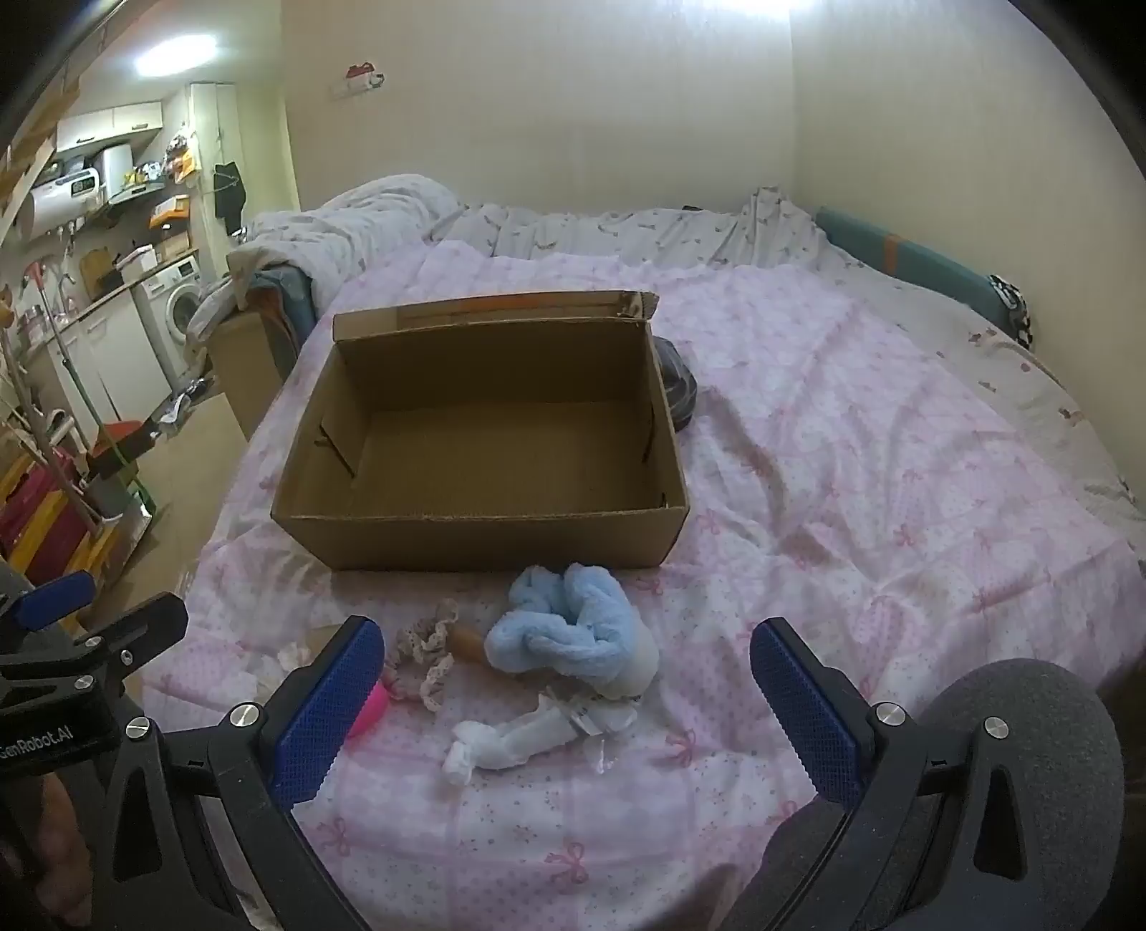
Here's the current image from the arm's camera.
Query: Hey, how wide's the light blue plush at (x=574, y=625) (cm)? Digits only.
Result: 7.4
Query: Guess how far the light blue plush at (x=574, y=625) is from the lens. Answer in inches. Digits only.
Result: 9.2
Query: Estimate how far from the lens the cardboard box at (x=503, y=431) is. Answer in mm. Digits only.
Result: 416
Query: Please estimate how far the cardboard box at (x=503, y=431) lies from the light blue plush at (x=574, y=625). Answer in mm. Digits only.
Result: 235
